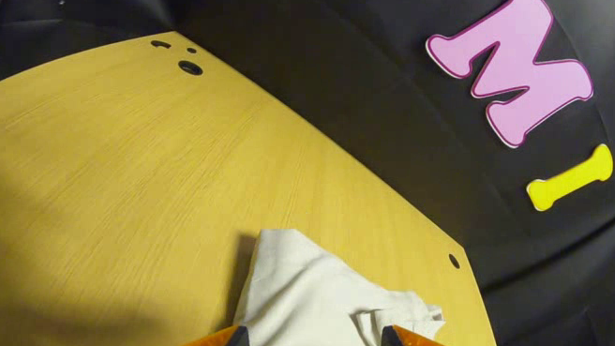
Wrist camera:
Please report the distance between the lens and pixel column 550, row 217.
23.1 in

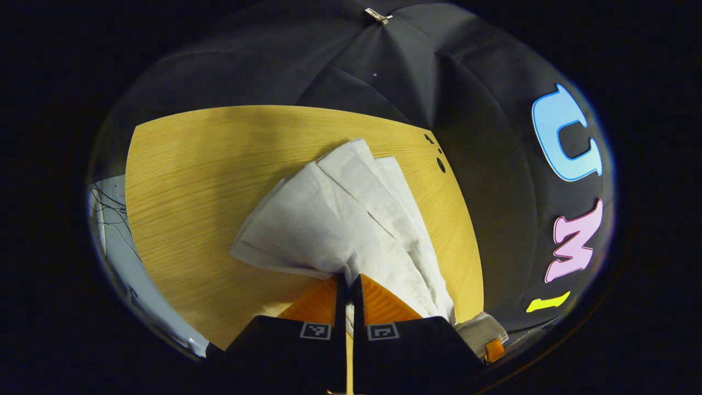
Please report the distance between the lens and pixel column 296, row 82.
16.0 in

